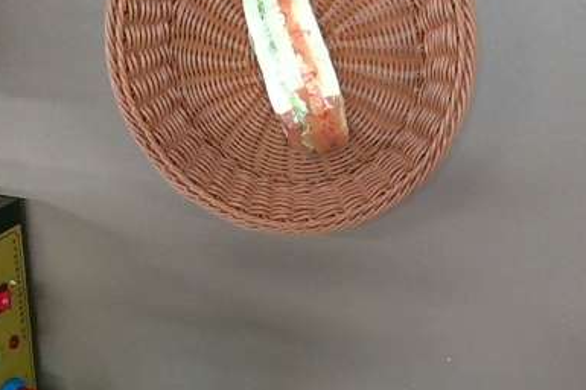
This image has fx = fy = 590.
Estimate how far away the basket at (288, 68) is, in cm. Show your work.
Actual span ≈ 29.4 cm
Endpoints: (110, 68), (474, 68)
Span in pixels = 474 − 110 = 364 px
Distance = focal length × actual span / span in pixels = 590 × 29.4 / 364 = 47.7 cm
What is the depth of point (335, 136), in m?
0.442
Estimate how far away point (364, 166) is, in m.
0.538
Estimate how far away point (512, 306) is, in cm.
60.5
